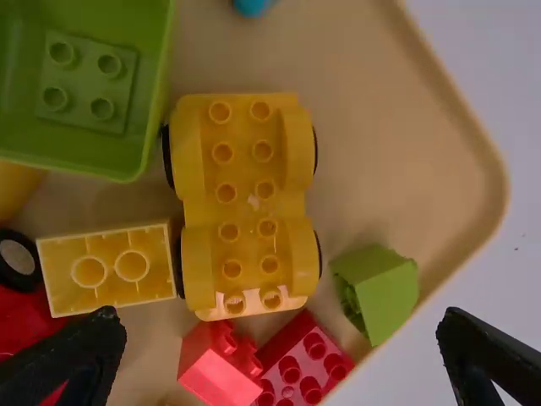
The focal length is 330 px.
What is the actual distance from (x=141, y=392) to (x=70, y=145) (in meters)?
0.122

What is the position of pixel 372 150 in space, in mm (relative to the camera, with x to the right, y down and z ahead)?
(49, -29, 170)

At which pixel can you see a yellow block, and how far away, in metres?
(111, 269), 0.134 metres

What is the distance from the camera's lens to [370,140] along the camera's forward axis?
0.170 m

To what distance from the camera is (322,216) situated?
0.170 metres

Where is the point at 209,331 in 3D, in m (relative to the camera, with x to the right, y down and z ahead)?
(-0.031, 0.056, 0.147)

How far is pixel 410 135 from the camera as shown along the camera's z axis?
0.173m

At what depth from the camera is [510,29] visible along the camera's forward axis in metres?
0.180

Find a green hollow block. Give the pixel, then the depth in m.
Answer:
[89, 85], 0.124 m

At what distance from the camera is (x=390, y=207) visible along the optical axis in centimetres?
17.6

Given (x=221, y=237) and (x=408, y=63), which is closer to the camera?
(x=221, y=237)

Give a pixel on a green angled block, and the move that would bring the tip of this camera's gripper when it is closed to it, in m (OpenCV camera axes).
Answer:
(380, 293), offset (0.046, 0.005, 0.053)

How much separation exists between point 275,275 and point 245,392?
51 millimetres

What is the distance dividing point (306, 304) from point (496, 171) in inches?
5.01

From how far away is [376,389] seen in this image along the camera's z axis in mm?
190

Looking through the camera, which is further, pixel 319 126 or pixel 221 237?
pixel 319 126

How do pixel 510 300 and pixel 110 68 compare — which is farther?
pixel 510 300

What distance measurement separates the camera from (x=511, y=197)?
0.633 ft

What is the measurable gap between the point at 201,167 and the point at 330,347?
0.346 ft

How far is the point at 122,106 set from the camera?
0.128 metres

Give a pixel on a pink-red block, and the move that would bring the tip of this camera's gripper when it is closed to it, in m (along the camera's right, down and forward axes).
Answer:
[217, 364], offset (-0.025, 0.031, 0.041)
